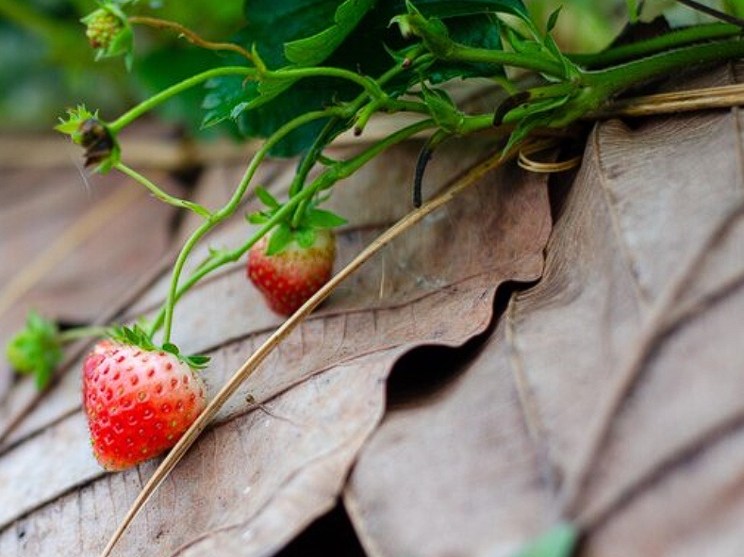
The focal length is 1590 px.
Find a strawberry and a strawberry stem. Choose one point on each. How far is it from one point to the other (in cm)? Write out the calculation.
Strawberry: pixel (140, 399), depth ≈ 33.8 cm
Strawberry stem: pixel (162, 192), depth ≈ 34.1 cm
Gap in the image plane ≈ 4.4 cm
Depth gap = 34.1 - 33.8 = 0.3 cm
Distance = sqrt(gap in the image plane^2 + depth gap^2) = sqrt(4.4^2 + 0.3^2) = 4.4 cm
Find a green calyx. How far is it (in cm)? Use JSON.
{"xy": [148, 345], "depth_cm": 35.0}
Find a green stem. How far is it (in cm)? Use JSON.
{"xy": [244, 73], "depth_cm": 32.7}
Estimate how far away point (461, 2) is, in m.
0.340
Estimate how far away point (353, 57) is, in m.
0.351
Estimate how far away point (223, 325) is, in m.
0.383
